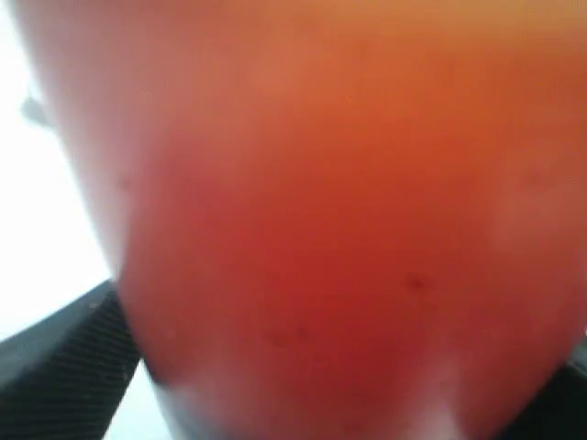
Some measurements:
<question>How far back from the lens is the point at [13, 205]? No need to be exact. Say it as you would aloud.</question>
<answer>twenty-one centimetres</answer>
